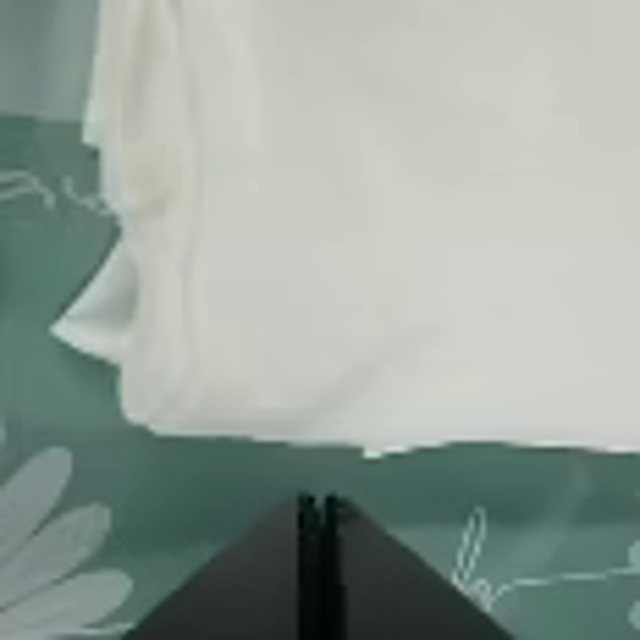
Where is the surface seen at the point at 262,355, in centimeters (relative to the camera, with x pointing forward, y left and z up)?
(37.2, 1.6, -1.0)

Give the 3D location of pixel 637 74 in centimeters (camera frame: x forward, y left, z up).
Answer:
(45.9, -11.0, 8.5)

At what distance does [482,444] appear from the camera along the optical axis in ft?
1.395

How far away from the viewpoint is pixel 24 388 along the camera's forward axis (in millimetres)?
339

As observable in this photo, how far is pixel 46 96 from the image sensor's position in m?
0.347

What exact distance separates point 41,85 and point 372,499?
0.507ft

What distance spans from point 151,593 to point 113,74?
14.0 centimetres

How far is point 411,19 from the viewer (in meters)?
0.409

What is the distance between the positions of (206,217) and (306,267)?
34mm

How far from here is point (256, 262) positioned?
14.68 inches

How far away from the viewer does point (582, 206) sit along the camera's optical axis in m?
0.441

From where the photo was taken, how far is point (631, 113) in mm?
456

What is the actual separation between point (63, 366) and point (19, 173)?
0.051m

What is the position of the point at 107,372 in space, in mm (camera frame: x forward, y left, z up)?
(352, 56, -14)

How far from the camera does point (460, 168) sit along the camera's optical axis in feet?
1.362

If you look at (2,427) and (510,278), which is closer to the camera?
(2,427)

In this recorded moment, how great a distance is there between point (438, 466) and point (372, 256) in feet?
0.232

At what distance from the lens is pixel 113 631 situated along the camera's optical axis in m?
0.348

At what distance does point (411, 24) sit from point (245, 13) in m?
0.058
